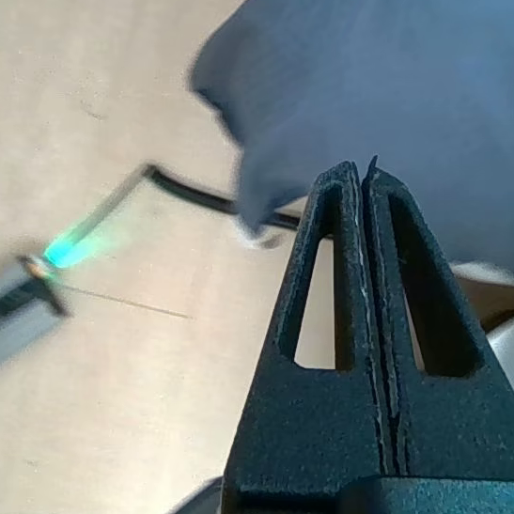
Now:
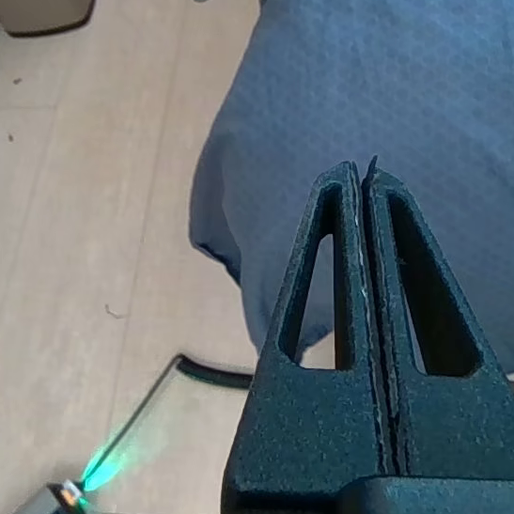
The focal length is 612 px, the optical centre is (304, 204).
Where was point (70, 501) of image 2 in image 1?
[38, 273]
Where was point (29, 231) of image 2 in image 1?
[12, 10]
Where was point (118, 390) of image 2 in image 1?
[90, 185]
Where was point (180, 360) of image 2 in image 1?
[153, 171]
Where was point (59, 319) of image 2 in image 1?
[38, 107]
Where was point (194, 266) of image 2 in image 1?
[176, 81]
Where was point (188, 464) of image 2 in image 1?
[147, 261]
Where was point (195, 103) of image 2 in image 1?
out of view
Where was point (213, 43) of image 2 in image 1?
out of view
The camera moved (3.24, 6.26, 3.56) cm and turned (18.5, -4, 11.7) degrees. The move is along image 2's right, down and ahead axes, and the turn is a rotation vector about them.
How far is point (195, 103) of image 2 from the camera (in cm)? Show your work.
Match in image 1: out of view, so can't triangulate
Estimated depth ≈ 102.2 cm
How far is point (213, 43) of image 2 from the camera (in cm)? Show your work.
Match in image 1: out of view, so can't triangulate
Estimated depth ≈ 107.4 cm
